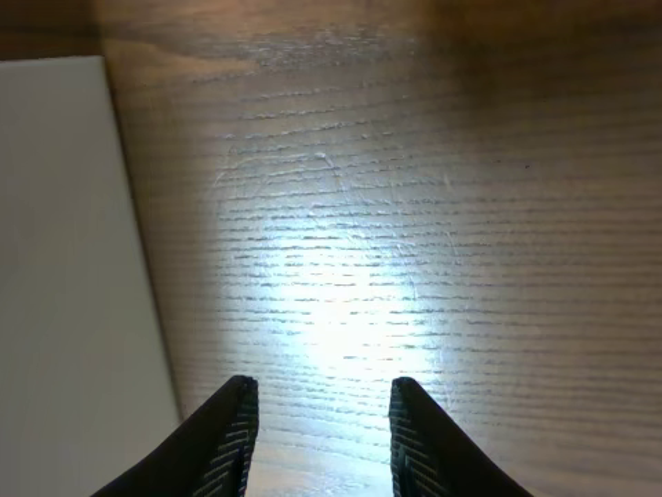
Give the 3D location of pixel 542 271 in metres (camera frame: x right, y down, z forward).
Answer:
(0.070, 0.008, 0.149)

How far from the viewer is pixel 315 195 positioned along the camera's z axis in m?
0.153

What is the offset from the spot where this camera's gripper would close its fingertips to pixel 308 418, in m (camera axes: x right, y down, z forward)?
(-0.008, 0.040, 0.100)

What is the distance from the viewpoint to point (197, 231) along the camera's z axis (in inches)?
6.56

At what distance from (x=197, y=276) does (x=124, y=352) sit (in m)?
0.040

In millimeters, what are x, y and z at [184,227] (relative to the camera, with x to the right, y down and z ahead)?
(-55, -8, 167)

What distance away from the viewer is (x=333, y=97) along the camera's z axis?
138mm

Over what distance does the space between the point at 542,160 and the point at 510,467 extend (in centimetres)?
12.7

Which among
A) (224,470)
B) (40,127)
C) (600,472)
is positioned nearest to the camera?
(224,470)

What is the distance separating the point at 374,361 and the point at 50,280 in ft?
0.384

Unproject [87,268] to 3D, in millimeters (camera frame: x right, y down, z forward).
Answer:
(-84, 7, 151)

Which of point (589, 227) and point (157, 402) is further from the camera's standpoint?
point (157, 402)

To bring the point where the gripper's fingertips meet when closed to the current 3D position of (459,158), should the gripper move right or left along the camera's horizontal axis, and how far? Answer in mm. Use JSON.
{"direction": "right", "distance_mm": 42}

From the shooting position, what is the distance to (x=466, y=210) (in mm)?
146

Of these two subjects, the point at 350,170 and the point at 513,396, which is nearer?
the point at 350,170

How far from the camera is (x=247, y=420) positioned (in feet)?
0.314

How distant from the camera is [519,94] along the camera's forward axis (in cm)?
12.9

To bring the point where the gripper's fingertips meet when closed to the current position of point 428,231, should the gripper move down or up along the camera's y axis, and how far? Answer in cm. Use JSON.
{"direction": "up", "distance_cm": 4.0}

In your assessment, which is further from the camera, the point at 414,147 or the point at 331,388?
the point at 331,388

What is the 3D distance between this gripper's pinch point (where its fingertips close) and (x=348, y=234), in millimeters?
74

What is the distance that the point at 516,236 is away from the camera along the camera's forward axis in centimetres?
14.6

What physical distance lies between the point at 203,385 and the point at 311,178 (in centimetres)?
11.0

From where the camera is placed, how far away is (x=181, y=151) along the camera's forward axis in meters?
0.155

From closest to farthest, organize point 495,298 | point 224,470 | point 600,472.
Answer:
point 224,470 → point 495,298 → point 600,472

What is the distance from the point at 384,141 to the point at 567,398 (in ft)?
0.385

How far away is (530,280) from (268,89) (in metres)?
0.107

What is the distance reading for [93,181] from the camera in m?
0.150
